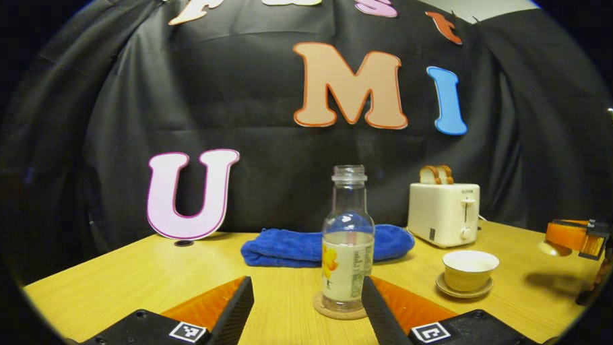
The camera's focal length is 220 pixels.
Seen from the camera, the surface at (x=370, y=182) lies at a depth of 63.4 cm.
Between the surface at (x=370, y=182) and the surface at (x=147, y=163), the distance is 69.4 cm.
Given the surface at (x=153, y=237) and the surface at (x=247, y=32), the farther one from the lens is the surface at (x=247, y=32).
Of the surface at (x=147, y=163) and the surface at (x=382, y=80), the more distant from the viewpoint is the surface at (x=382, y=80).
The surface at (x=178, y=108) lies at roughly 56.1 cm from the camera.
